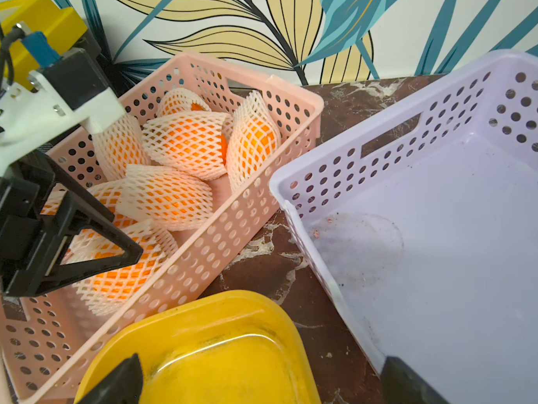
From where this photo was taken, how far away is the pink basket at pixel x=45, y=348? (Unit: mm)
235 mm
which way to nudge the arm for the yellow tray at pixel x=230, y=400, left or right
Left
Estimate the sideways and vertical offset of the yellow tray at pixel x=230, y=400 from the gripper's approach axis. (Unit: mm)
Left by 24 mm / down by 133 mm
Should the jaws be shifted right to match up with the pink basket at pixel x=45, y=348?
No
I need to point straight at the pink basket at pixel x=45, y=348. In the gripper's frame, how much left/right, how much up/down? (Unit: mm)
Left by 192 mm / down by 112 mm
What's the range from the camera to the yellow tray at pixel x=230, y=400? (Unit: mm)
217 mm
